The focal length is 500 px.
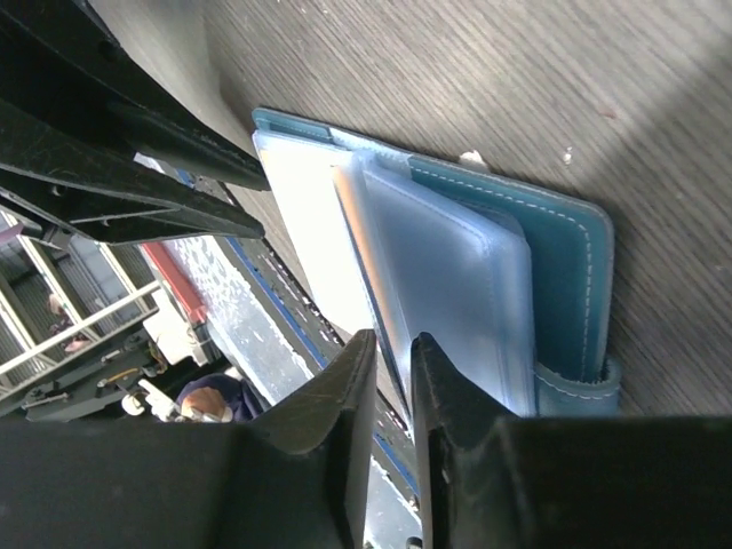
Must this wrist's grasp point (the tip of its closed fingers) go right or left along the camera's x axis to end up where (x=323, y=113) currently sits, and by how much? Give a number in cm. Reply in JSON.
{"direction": "left", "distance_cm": 2.2}

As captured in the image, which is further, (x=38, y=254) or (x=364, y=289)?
(x=38, y=254)

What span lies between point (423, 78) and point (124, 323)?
12.606ft

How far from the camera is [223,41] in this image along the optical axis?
200 mm

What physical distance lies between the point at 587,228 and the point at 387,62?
65 mm

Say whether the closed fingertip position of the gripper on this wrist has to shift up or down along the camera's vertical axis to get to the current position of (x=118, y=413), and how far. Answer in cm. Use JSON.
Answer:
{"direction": "down", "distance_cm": 26.1}

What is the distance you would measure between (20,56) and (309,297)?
0.172 m

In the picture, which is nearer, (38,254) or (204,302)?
(204,302)

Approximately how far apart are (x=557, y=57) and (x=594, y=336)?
6.1 centimetres

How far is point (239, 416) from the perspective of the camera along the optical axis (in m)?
1.199

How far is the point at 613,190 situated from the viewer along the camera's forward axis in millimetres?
90

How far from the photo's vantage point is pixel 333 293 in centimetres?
20.5

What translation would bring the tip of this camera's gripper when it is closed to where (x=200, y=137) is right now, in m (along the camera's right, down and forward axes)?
(-0.075, -0.076, 0.059)

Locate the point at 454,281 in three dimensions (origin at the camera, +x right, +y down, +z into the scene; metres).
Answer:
(0.024, 0.002, 0.130)

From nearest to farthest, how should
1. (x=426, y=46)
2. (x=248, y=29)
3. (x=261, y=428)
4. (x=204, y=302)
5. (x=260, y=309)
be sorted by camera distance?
(x=261, y=428) < (x=426, y=46) < (x=248, y=29) < (x=260, y=309) < (x=204, y=302)

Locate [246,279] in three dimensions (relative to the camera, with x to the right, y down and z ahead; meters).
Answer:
(-0.092, 0.004, 0.395)

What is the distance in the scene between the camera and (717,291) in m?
0.083

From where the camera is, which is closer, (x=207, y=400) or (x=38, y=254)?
(x=207, y=400)

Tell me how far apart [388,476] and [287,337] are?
13.1 cm

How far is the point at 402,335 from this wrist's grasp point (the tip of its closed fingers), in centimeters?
2.3

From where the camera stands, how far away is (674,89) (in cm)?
7.2

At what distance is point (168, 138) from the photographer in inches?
8.30

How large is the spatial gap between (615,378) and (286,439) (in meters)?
0.082

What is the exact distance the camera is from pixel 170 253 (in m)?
0.744

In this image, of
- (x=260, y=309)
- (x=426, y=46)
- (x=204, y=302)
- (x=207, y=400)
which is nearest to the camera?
(x=426, y=46)

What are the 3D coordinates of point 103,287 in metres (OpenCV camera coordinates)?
(-1.844, 0.094, 3.615)

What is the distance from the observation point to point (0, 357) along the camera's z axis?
11.163ft
